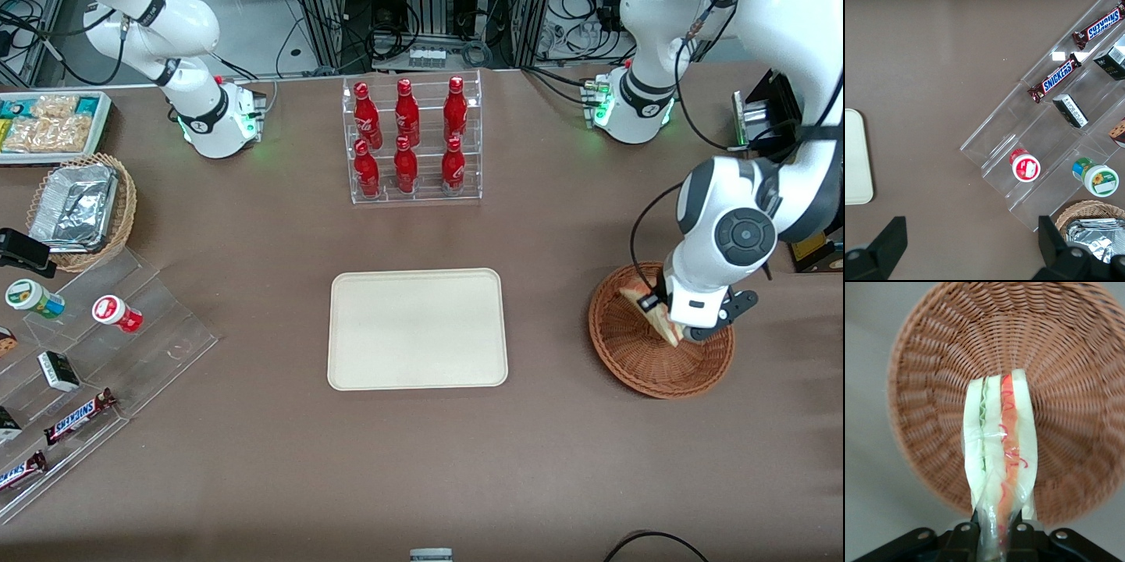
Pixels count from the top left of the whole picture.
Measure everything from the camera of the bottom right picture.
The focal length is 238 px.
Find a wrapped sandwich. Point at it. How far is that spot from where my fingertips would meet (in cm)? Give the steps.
Where the fingertips would meet: at (1001, 508), depth ≈ 16.3 cm
Wrapped sandwich: at (1000, 441), depth ≈ 15.7 cm
Ahead = object depth - fingertip depth = 15.7 - 16.3 = -0.6 cm
Right of the fingertips ≈ 0.0 cm
Down from the fingertips ≈ -4.6 cm
Straight-line distance = √(ahead² + right² + down²) = √((-0.6)² + 0.0² + (-4.6)²) = 4.6 cm
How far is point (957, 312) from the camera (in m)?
0.266
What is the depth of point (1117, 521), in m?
0.322
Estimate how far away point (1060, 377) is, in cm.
27.9
